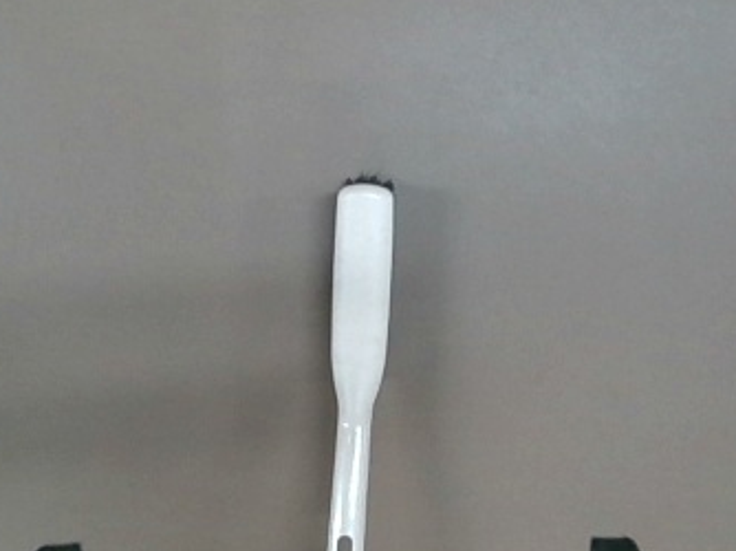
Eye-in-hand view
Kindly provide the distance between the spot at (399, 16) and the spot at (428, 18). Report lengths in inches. Just about 0.8 in.
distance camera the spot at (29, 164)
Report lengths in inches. About 24.7 in.
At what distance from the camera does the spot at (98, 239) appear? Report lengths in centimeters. Its depth is about 63.2 cm.
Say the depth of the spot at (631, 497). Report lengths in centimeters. It's about 63.4 cm away.
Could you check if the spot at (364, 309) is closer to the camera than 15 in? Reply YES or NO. NO.
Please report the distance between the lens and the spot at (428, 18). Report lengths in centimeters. It's roughly 59.9 cm from the lens.
